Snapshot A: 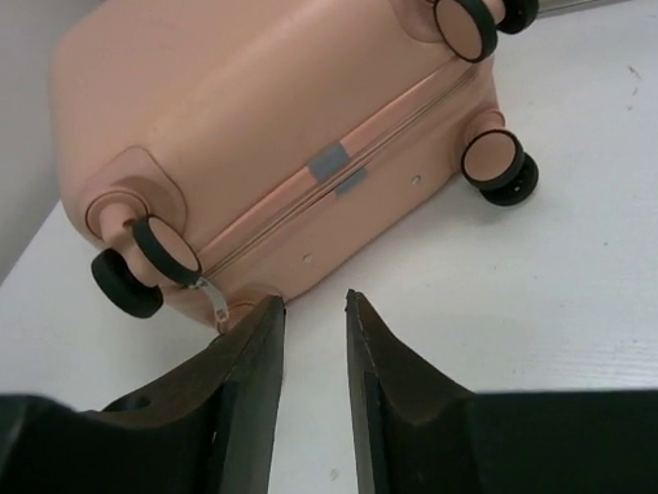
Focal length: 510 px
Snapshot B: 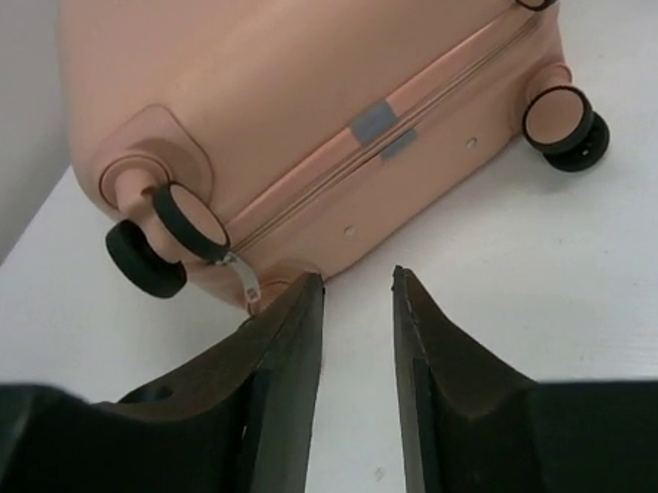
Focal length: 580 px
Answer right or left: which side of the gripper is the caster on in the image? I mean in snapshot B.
left
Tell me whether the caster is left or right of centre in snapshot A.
left
